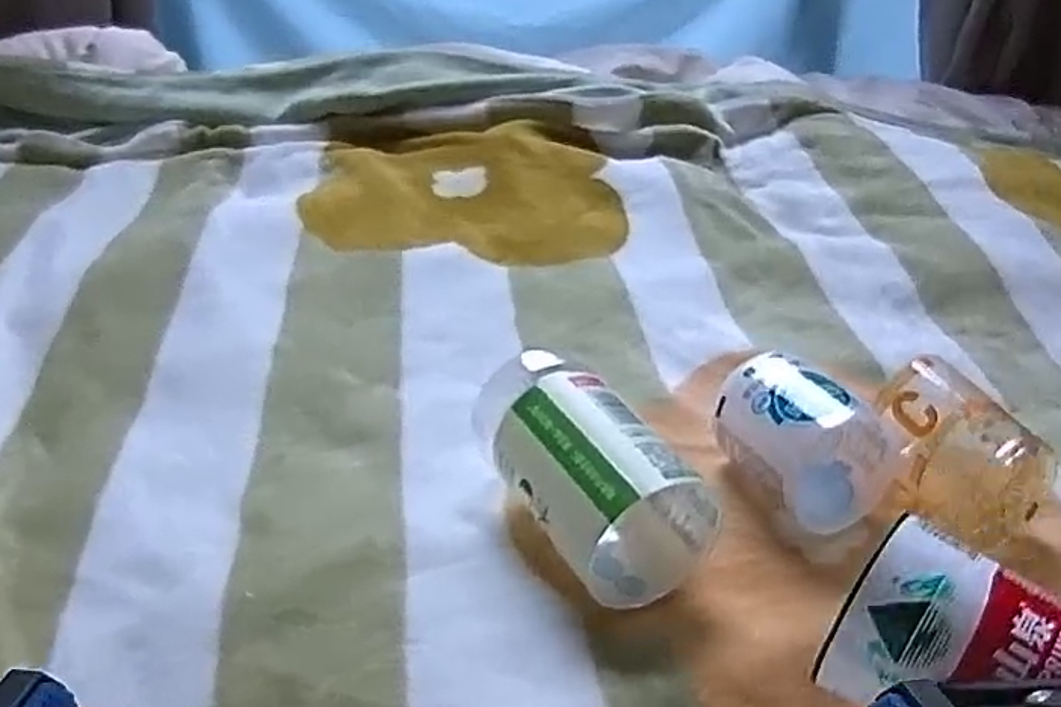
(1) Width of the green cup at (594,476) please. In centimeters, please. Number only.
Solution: 5.9
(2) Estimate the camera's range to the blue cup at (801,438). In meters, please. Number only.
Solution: 0.382
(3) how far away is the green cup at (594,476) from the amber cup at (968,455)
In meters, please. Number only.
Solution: 0.171
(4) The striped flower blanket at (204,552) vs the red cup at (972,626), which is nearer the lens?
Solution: red cup
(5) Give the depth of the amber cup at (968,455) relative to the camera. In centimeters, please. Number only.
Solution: 36.7
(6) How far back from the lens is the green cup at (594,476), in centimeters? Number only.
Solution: 34.8
